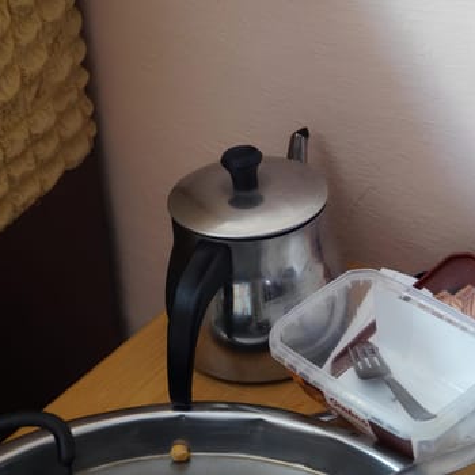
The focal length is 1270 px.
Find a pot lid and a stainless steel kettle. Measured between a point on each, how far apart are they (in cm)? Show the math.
Pot lid: pixel (247, 196), depth ~ 94.2 cm
Stainless steel kettle: pixel (242, 262), depth ~ 92.5 cm
Gap in the image plane ~ 4.9 cm
Depth gap = 94.2 - 92.5 = 1.7 cm
Straight-line distance = sqrt(gap in the image plane**2 + depth gap**2) = sqrt(4.9**2 + 1.7**2) = 5.2 cm
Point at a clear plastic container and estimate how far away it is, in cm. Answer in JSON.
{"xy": [406, 348], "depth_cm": 93.3}
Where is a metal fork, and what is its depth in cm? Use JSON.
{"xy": [382, 371], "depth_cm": 91.1}
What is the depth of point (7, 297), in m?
1.158
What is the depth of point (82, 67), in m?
1.179
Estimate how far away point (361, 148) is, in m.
1.036
